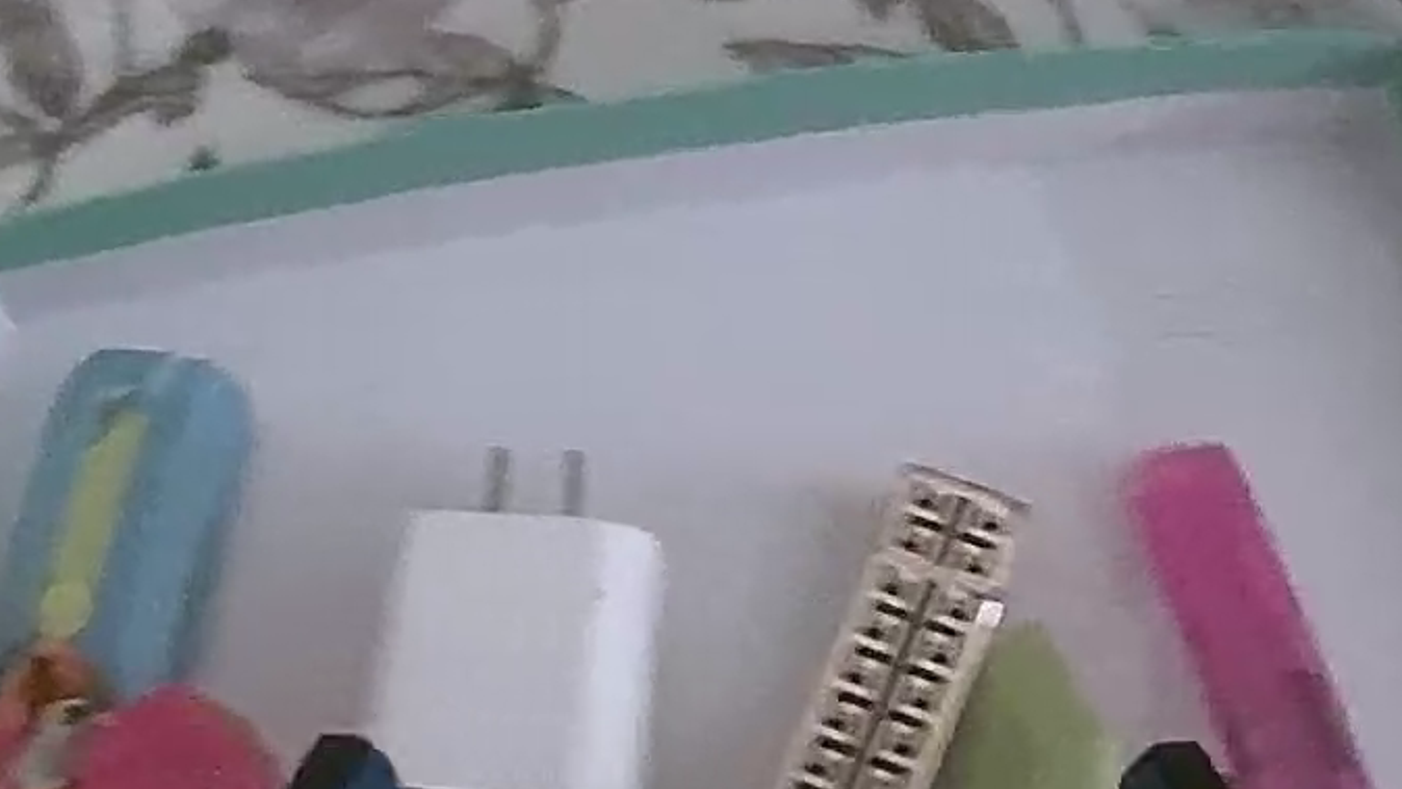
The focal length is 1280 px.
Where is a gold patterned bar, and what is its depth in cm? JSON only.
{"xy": [868, 723], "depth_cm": 17.7}
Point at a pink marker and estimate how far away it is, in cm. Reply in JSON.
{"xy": [1261, 656], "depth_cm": 17.3}
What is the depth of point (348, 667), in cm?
20.0
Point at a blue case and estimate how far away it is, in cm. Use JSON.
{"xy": [142, 492], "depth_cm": 19.8}
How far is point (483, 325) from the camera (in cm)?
22.6
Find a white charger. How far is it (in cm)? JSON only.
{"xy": [535, 656], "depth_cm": 17.2}
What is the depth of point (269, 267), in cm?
23.1
